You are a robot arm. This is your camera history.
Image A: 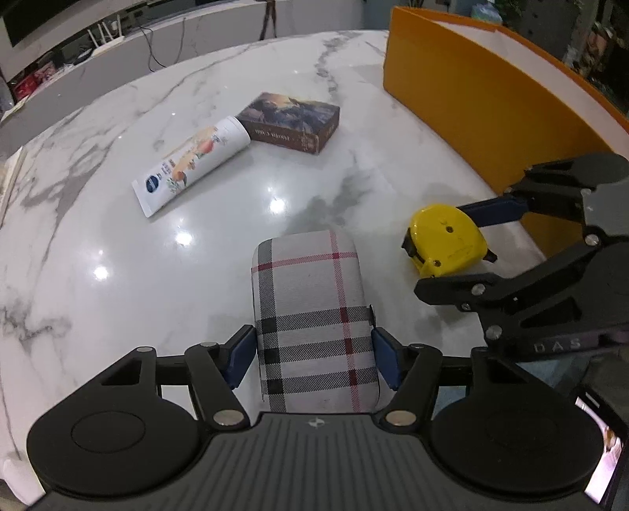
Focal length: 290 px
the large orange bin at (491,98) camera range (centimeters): 18.9
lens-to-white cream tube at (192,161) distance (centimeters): 22.3
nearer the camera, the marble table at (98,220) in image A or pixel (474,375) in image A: pixel (474,375) in image A
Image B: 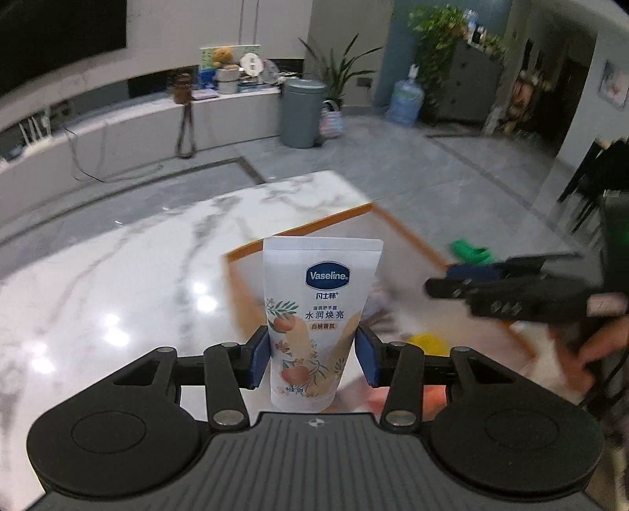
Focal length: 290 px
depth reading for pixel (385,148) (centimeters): 185.6
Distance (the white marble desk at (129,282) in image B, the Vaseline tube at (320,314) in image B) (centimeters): 37.4
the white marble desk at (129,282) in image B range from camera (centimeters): 37.0
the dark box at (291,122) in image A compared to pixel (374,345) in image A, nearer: pixel (374,345) in image A
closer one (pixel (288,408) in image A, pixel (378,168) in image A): pixel (288,408) in image A
